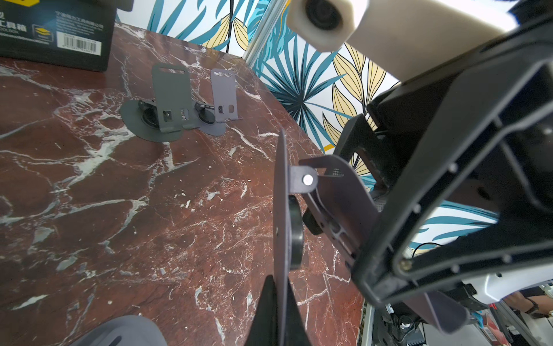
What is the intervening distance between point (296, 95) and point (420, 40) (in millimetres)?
655

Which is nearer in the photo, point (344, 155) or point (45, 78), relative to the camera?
point (344, 155)

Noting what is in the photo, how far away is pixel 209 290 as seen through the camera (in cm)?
21.9

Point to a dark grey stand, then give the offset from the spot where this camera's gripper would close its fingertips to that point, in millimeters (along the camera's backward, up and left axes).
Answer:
(170, 99), offset (-174, 146, 146)

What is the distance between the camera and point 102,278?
17.3 centimetres

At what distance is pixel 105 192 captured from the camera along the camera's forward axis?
212 mm

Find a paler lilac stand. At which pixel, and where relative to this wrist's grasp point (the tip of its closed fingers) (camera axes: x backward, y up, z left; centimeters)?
(223, 95), offset (-25.2, 17.9, 9.4)

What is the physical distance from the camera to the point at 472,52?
0.078 meters

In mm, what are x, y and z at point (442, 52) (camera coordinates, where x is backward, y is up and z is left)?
(-89, 51, -77)

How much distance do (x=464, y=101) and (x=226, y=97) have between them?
1.136 feet

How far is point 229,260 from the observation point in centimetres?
25.4

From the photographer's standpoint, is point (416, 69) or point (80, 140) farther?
point (80, 140)

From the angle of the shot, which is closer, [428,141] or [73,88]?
[428,141]

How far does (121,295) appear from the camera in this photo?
0.175 m

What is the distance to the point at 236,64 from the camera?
0.651m

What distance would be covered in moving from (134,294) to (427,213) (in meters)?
0.235

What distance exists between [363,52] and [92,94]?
34.6 centimetres

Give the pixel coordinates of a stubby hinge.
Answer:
(307, 180)

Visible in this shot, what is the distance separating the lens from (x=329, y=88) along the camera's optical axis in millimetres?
643

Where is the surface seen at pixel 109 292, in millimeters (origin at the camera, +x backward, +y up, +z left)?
(-171, -99, 147)
